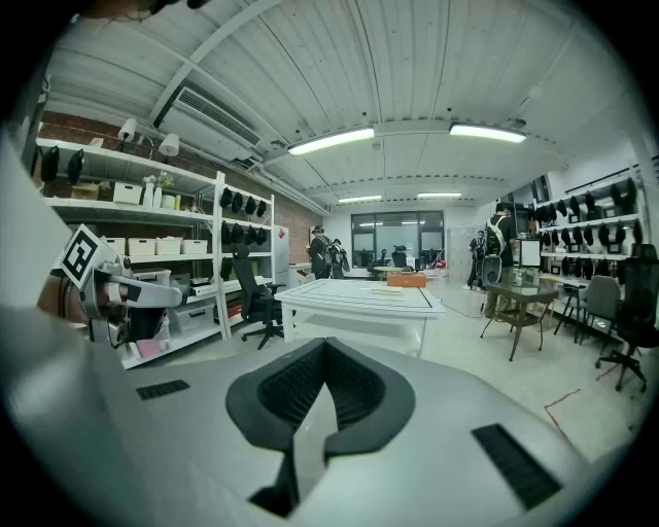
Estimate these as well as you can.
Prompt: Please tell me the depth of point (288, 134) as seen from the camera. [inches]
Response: Roughly 80.8 inches from the viewpoint.

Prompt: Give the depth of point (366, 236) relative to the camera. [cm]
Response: It's roughly 549.1 centimeters from the lens.

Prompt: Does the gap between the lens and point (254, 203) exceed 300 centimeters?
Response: No.

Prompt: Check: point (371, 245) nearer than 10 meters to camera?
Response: Yes.

